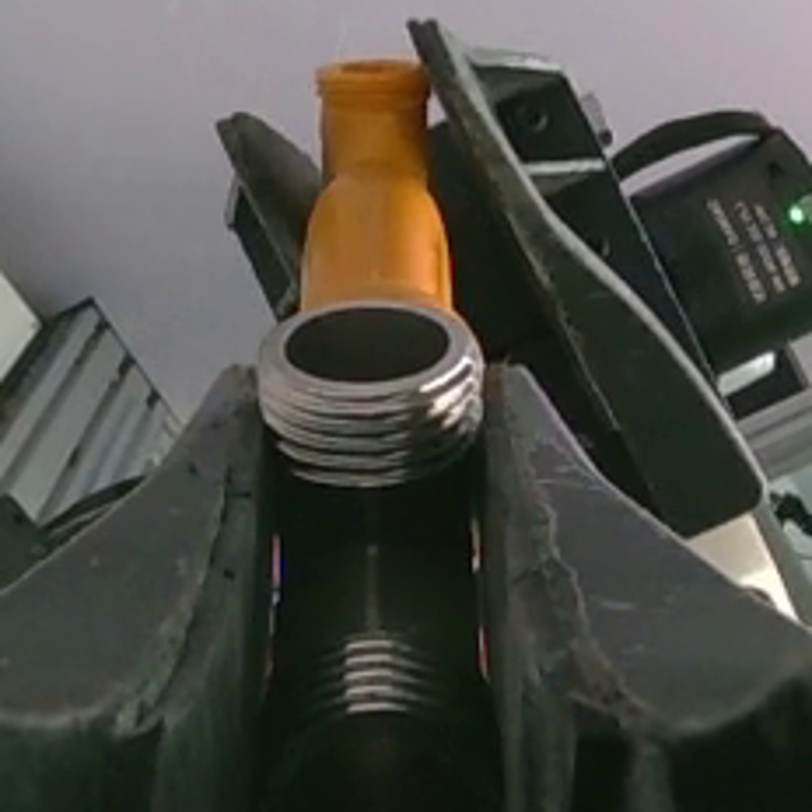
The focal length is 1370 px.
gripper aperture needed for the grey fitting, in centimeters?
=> 2.1
